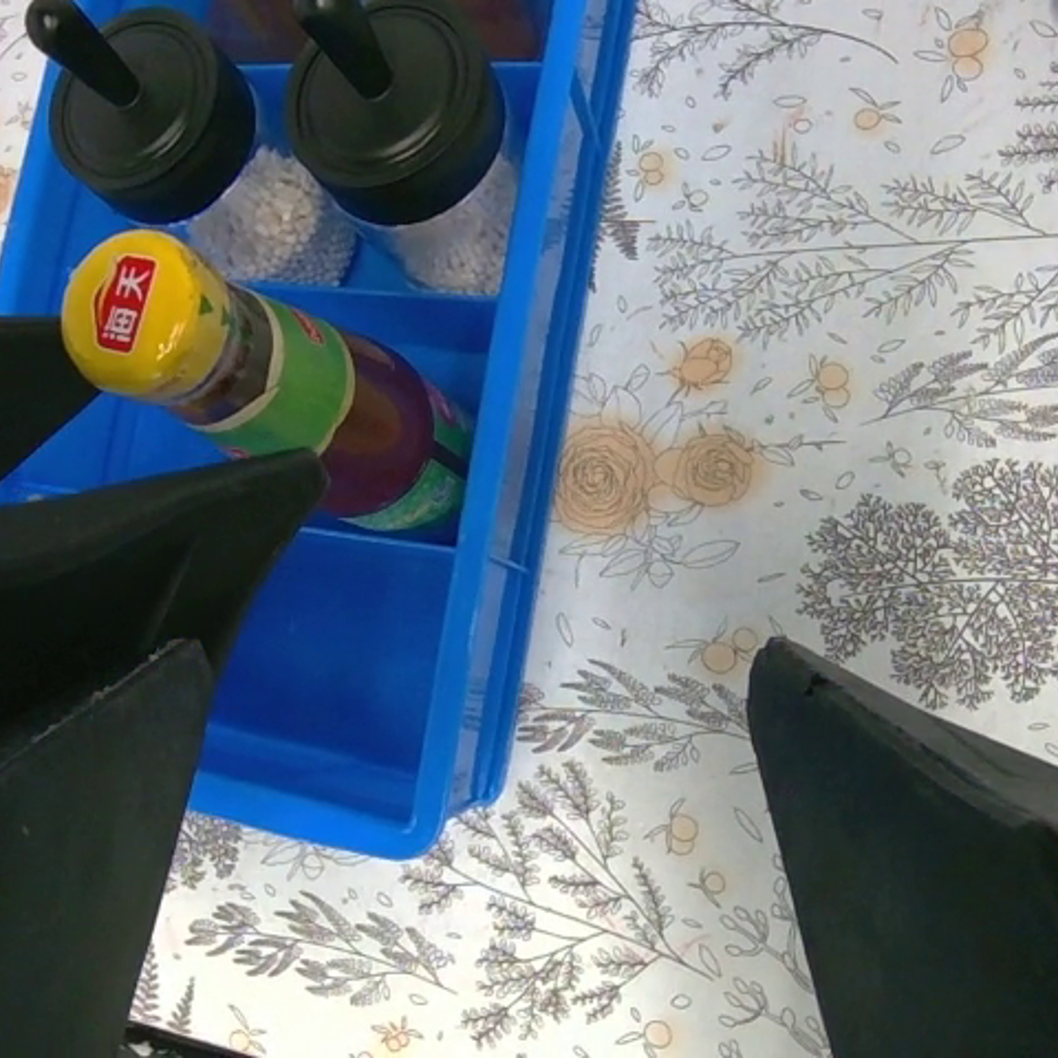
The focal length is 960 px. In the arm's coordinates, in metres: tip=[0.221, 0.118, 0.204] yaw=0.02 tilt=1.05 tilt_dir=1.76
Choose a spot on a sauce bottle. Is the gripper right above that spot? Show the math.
Sauce bottle: at (278, 384)
Going straight down, the gripper lands at: (640, 672)
Gap right in the image ≈ -0.058 m
Gap up in the image ≈ 0.063 m
Image right, in the arm's axes = (cos(yaw), sin(yaw)) = (cos(0.02), sin(0.02)) = (1.000, 0.020)
Image up, in the arm's axes = (-sin(yaw), cos(yaw)) = (-0.020, 1.000)
Move = gap right × image right + gap up × image up = -0.058 × (1.000, 0.020) + 0.063 × (-0.020, 1.000) = (-0.059, 0.062) m
Goal = tip + move = (0.221, 0.118) + (-0.059, 0.062) = (0.162, 0.180) m
Length of the move = √((-0.059)² + 0.062²) = 0.086 m
Lined up (within 0.02 m)? 0.086 ≥ 0.02, so no
